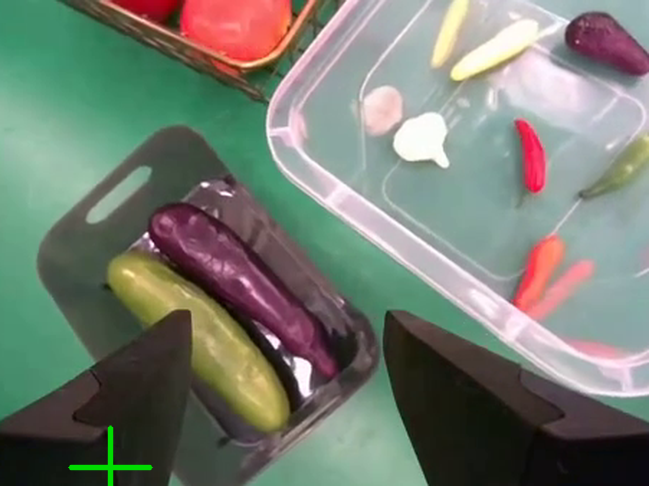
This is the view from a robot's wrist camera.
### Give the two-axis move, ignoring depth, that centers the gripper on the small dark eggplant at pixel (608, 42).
21.7 cm to the right / 8.0 cm up

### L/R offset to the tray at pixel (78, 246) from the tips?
13.4 cm to the left

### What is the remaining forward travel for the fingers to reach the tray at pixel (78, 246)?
21.2 cm

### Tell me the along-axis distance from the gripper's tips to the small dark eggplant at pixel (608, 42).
23.7 cm

